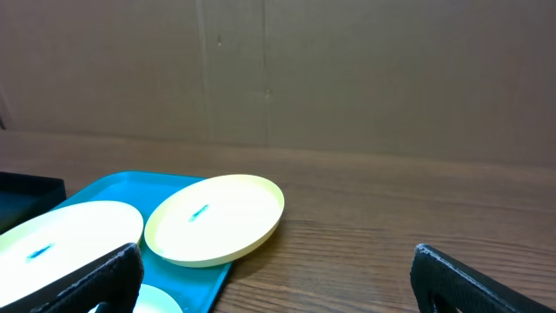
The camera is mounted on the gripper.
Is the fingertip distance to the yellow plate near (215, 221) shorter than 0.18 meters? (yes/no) No
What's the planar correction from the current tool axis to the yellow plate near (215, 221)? Left by 0.087 meters and down by 0.177 meters
